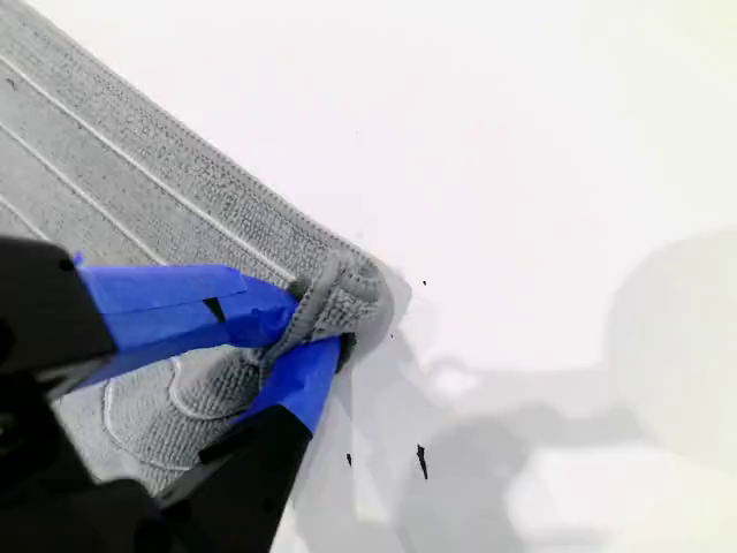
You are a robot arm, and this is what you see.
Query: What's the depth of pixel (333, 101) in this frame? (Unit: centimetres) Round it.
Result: 15 centimetres
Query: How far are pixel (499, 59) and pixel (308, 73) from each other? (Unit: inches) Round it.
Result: 2 inches
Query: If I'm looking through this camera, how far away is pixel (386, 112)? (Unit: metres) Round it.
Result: 0.15 metres
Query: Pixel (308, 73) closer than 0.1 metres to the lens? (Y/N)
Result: N
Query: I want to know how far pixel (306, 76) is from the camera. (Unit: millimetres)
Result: 154 millimetres
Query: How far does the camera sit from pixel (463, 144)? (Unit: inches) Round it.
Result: 5 inches
